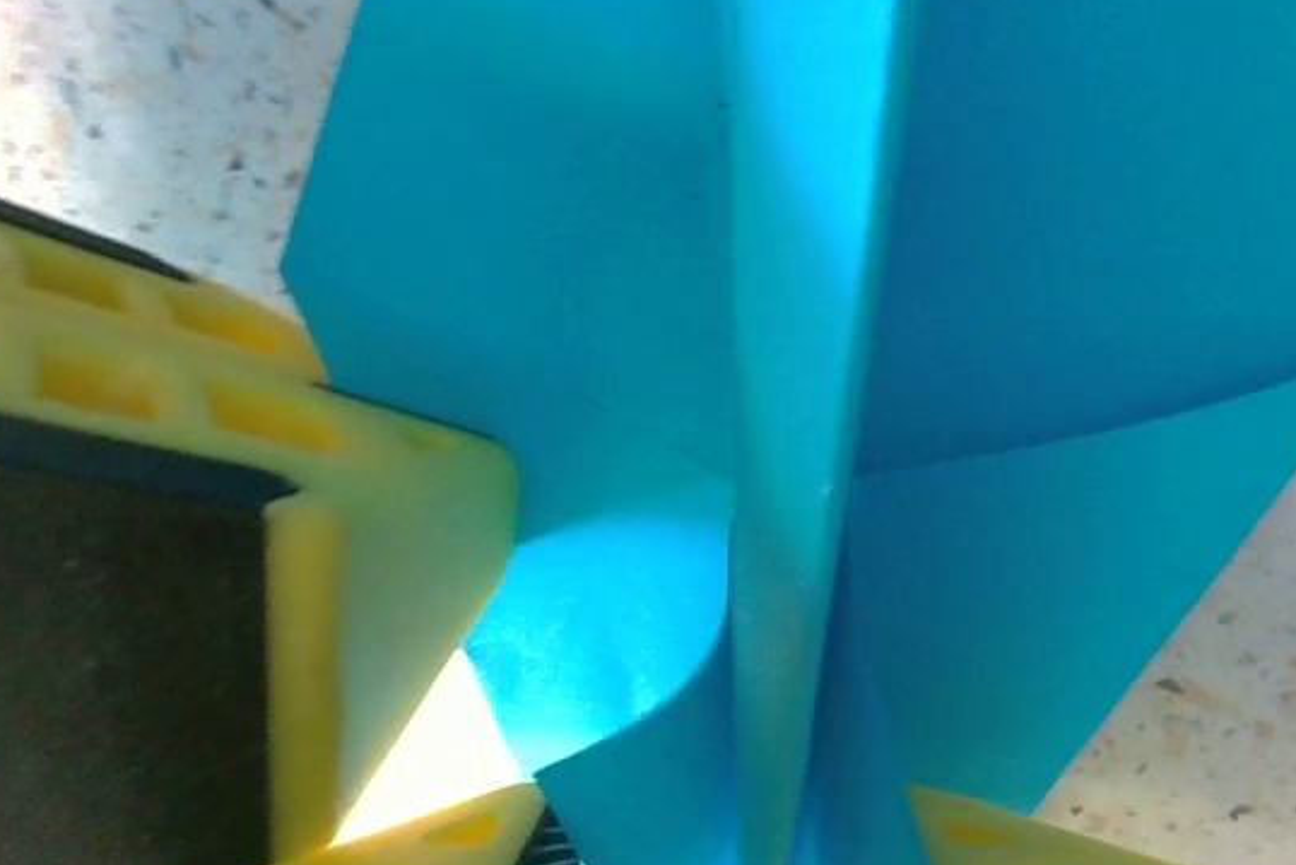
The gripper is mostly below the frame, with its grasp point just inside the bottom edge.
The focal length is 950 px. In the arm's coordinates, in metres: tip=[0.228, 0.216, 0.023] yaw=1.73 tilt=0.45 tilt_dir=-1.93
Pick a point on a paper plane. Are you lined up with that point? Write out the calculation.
Paper plane: at (1061, 254)
Spot straight below the gripper: (717, 827)
Gap right in the image ≈ 0.027 m
Gap up in the image ≈ 0.054 m
Image right, in the arm's axes = (cos(yaw), sin(yaw)) = (cos(1.73), sin(1.73)) = (-0.159, 0.987)
Image up, in the arm's axes = (-sin(yaw), cos(yaw)) = (-0.987, -0.159)
Move = gap right × image right + gap up × image up = 0.027 × (-0.159, 0.987) + 0.054 × (-0.987, -0.159) = (-0.058, 0.018) m
Goal = tip + move = (0.228, 0.216) + (-0.058, 0.018) = (0.170, 0.234) m
Length of the move = √((-0.058)² + 0.018²) = 0.061 m
Lined up (within 0.02 m)? 0.061 ≥ 0.02, so no
